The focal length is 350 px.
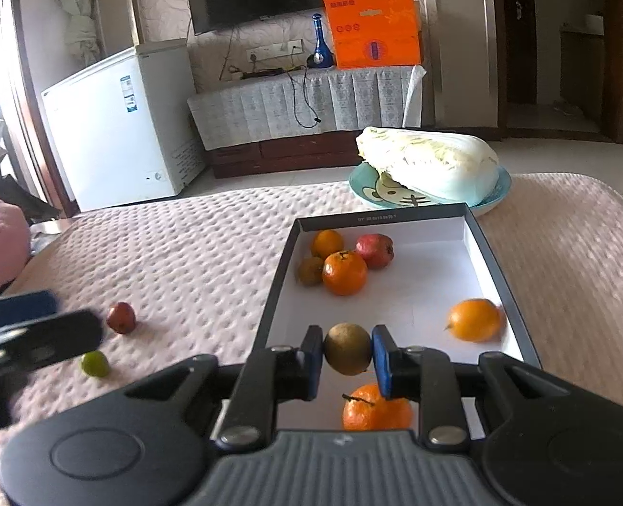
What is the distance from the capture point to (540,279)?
0.276 m

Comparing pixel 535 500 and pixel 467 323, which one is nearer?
pixel 535 500

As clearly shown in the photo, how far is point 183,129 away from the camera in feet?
6.173

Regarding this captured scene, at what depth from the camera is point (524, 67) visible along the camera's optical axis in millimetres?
2458

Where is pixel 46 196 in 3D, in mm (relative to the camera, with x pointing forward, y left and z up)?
(1946, 1878, 373)

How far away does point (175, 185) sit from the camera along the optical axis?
1845 millimetres

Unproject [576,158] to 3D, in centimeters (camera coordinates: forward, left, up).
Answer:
(161.2, -155.7, 56.4)

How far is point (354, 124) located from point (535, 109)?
190.1cm

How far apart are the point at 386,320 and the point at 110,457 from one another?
9.96 inches

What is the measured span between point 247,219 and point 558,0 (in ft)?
11.597

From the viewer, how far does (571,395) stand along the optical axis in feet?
0.187

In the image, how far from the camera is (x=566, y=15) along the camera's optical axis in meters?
2.038

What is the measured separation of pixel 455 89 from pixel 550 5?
184.5 cm

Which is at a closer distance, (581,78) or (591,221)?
(591,221)

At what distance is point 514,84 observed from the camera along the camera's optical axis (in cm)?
255.5

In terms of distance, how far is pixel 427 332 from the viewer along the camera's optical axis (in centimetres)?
25.9

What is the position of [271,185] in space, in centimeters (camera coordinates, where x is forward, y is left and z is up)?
(180.6, 21.0, 34.8)

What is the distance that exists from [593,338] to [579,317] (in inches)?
1.01

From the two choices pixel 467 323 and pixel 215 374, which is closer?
pixel 215 374

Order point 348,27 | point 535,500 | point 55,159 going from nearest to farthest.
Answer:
point 535,500 → point 348,27 → point 55,159

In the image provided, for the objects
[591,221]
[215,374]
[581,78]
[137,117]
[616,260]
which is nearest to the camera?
[215,374]

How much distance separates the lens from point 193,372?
8.3 cm

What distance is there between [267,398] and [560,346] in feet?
0.806
